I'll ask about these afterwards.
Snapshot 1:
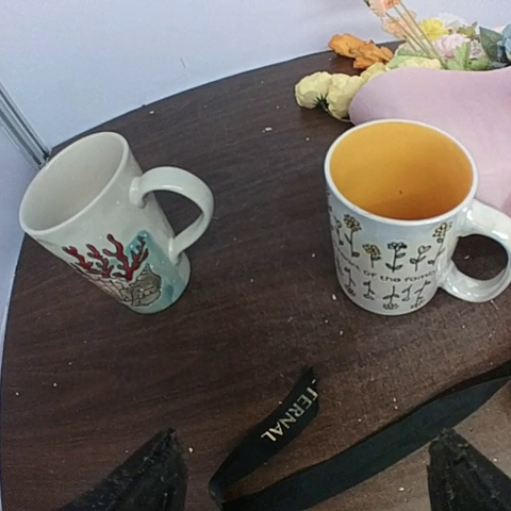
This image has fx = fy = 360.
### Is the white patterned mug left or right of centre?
Right.

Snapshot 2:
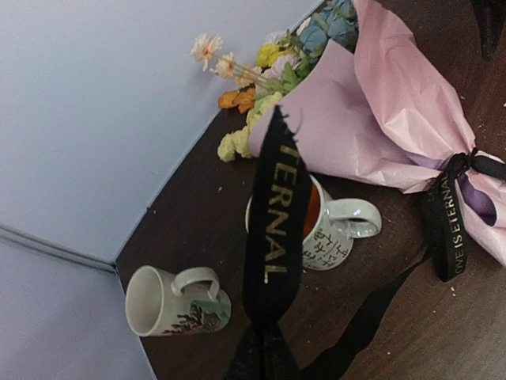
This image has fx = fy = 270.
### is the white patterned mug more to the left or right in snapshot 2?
Left.

